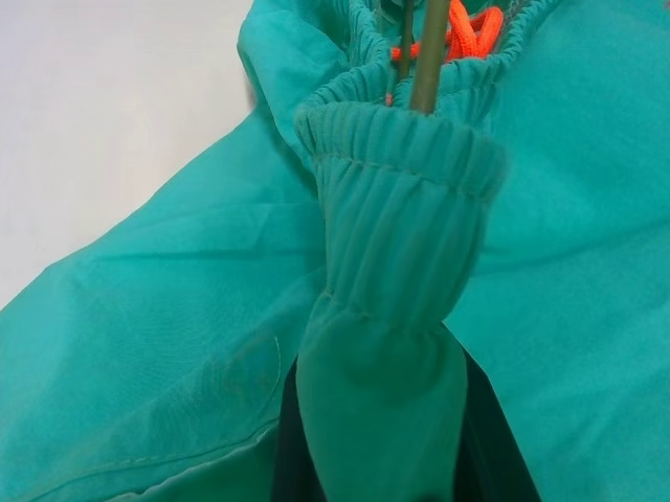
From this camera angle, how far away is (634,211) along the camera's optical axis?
0.121 m

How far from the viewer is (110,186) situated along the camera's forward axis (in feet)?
0.605

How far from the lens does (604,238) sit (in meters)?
0.122

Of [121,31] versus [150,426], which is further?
[121,31]

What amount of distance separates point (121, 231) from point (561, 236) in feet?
0.480

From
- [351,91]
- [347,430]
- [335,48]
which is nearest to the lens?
[347,430]

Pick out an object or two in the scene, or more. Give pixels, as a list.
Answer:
- orange drawstring (461, 31)

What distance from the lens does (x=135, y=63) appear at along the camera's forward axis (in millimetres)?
218

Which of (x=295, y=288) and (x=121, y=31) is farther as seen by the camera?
(x=121, y=31)

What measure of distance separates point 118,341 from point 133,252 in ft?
0.099

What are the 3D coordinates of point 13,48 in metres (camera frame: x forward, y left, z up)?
(0.244, 0.194, 0.124)

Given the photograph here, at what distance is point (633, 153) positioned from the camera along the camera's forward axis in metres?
0.124

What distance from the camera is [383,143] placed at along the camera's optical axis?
61 millimetres

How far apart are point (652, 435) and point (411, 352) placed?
0.295 feet

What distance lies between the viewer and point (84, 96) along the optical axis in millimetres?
214

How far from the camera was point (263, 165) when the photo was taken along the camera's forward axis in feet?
0.476

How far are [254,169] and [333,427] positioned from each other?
0.106m

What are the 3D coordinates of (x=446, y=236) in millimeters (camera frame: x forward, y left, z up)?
(61, -16, 2)
